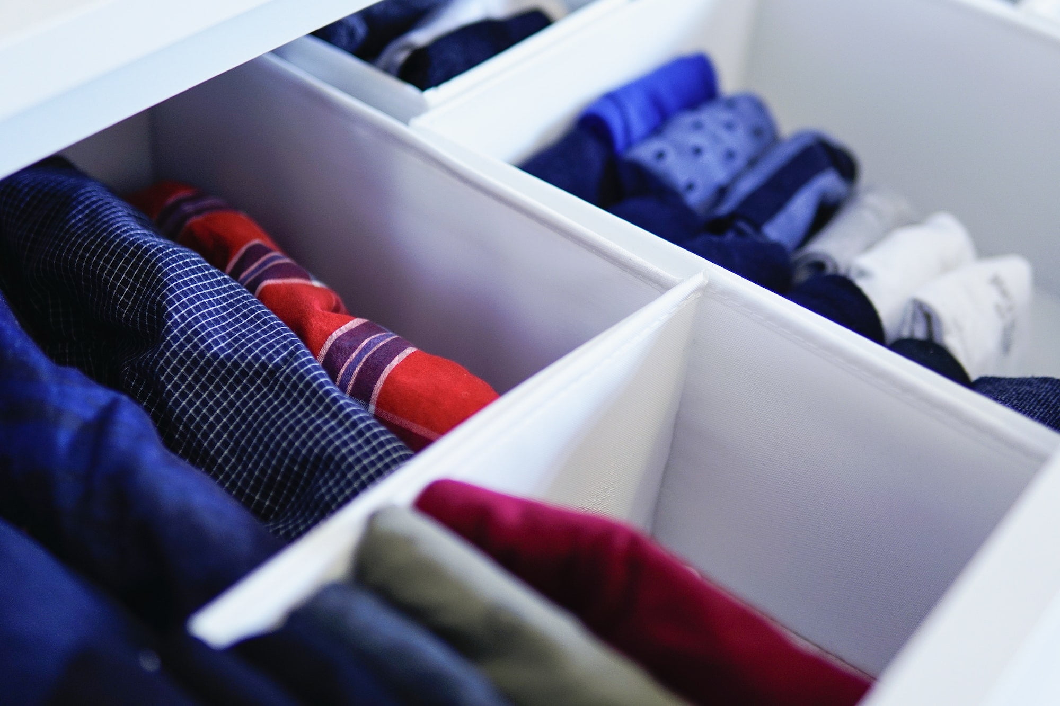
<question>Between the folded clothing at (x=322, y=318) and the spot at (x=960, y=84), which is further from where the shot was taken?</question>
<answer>The spot at (x=960, y=84)</answer>
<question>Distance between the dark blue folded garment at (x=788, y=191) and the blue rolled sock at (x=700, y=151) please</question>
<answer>57 millimeters</answer>
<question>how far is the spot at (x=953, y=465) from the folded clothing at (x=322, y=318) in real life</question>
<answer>292 millimeters</answer>
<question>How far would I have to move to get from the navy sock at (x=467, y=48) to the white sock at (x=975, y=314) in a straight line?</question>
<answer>321 millimeters</answer>
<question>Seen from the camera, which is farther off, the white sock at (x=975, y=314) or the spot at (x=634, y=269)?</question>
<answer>The white sock at (x=975, y=314)</answer>
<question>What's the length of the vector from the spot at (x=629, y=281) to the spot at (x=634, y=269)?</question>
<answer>8 millimeters</answer>
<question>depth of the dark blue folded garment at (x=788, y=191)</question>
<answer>840 millimeters</answer>
